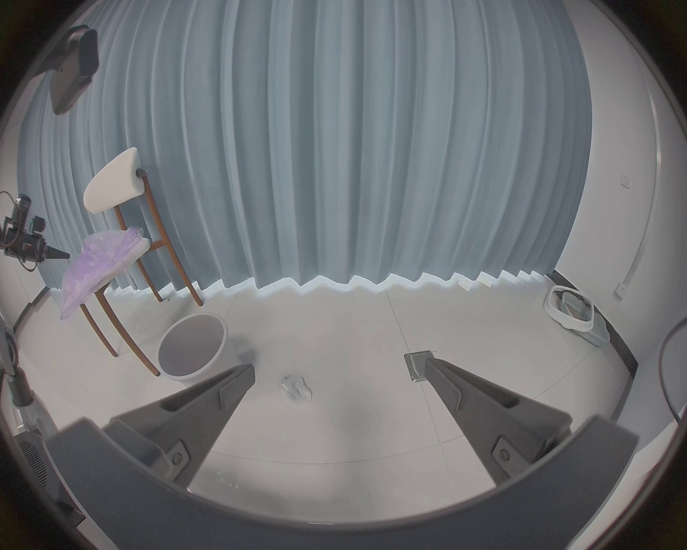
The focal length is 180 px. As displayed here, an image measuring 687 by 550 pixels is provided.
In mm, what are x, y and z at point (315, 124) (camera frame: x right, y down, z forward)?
(-109, -588, 591)

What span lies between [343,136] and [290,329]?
2.549 ft

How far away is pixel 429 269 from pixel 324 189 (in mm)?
683

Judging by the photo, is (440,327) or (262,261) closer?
(440,327)

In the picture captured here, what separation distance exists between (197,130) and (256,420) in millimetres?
1061

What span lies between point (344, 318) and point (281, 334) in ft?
0.90

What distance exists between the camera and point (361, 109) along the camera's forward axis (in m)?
0.53

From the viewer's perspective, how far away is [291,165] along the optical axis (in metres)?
0.61

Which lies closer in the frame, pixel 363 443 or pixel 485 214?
pixel 363 443

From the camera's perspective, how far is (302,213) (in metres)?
0.75

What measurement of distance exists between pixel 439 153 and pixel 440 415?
94.6cm

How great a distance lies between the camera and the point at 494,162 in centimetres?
59.4

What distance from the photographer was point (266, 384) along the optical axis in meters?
0.54

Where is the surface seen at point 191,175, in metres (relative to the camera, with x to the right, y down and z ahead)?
(-0.617, -0.406, 0.563)

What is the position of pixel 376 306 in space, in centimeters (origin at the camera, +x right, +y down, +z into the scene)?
(15.8, 14.3, 85.3)

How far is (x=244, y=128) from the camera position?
527mm

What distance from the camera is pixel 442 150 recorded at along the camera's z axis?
0.60 meters

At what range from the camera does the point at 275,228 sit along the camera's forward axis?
0.83 metres

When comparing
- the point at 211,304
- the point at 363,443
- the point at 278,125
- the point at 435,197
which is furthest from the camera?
the point at 211,304

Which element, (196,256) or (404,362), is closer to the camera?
(404,362)

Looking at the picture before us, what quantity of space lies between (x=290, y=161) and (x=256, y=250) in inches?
16.61

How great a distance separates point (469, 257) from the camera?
2.948 ft

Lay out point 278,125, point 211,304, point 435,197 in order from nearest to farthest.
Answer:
point 278,125, point 435,197, point 211,304
